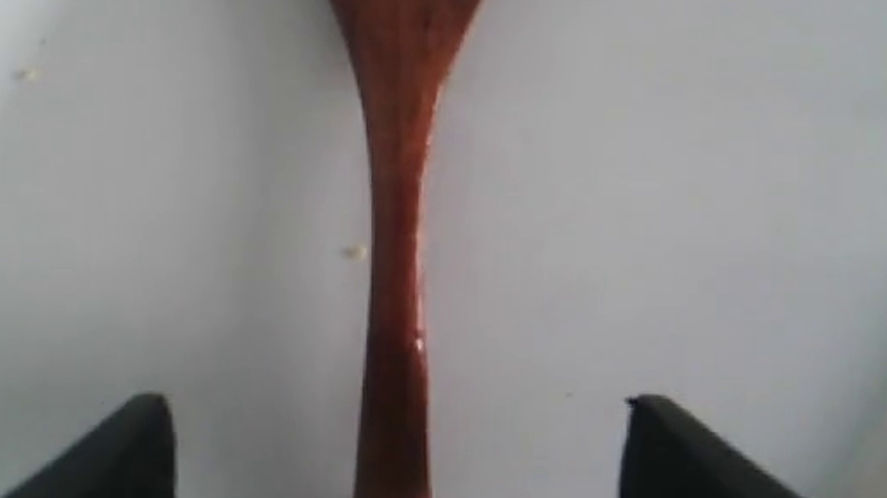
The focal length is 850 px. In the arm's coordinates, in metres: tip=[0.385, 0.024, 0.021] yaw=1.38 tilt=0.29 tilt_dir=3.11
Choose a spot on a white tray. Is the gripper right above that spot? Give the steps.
White tray: at (722, 110)
Where the gripper would land: (406, 414)
Offset right in the picture ≈ 0.051 m
Offset up in the picture ≈ 0.052 m
Picture right, in the arm's axes = (cos(yaw), sin(yaw)) = (cos(1.38), sin(1.38)) = (0.190, 0.982)
Picture up, in the arm's axes = (-sin(yaw), cos(yaw)) = (-0.982, 0.190)
Move = offset right × picture right + offset up × picture up = 0.051 × (0.190, 0.982) + 0.052 × (-0.982, 0.190) = (-0.041, 0.060) m
Target = tip + move = (0.385, 0.024) + (-0.041, 0.060) = (0.344, 0.084) m
Length of the move = √((-0.041)² + 0.060²) = 0.073 m
Lined up (within 0.02 m)? 0.073 ≥ 0.02, so no
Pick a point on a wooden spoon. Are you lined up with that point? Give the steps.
Wooden spoon: at (396, 285)
Where the gripper would land: (406, 414)
Offset right in the picture ≈ -0.002 m
Offset up in the picture ≈ 0.021 m
Picture right, in the arm's axes = (cos(yaw), sin(yaw)) = (cos(1.38), sin(1.38)) = (0.190, 0.982)
Picture up, in the arm's axes = (-sin(yaw), cos(yaw)) = (-0.982, 0.190)
Move = offset right × picture right + offset up × picture up = -0.002 × (0.190, 0.982) + 0.021 × (-0.982, 0.190) = (-0.021, 0.002) m
Target = tip + move = (0.385, 0.024) + (-0.021, 0.002) = (0.364, 0.026) m
Length of the move = √((-0.021)² + 0.002²) = 0.021 m
Lined up (within 0.02 m)? 0.021 ≥ 0.02, so no
